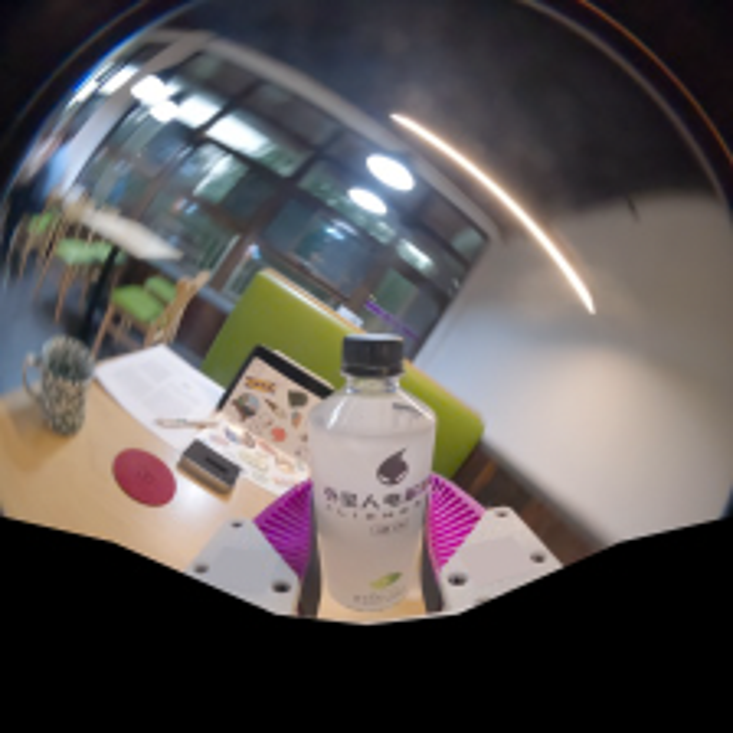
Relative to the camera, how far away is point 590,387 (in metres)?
1.142

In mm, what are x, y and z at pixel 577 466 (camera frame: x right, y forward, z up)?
(973, 991, -472)

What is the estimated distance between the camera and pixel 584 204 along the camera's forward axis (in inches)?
65.63

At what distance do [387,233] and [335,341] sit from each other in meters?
2.226

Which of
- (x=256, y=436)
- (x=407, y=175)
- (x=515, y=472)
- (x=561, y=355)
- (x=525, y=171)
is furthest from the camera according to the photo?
(x=525, y=171)

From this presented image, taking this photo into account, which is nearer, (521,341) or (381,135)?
(521,341)

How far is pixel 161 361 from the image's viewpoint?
1.691 ft

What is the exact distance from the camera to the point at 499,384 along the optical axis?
186.4 cm

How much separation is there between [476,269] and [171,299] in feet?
10.802

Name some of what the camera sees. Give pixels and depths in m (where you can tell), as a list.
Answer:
- round magenta coaster [142,476]: 0.240 m
- clear plastic water bottle [371,476]
- light wooden table [93,466]
- dark patterned cup [60,384]
- lime-green sofa [302,328]: 1.127 m

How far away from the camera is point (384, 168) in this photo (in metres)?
1.640

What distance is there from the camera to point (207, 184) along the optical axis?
2.239 m

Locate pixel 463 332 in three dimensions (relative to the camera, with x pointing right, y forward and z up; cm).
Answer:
(94.3, 272.6, 32.5)

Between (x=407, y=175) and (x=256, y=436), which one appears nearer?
(x=256, y=436)

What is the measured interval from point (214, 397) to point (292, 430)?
19.0 centimetres

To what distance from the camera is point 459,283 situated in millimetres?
3223

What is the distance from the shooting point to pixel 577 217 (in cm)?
174.5

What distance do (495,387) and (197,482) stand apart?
6.360 ft
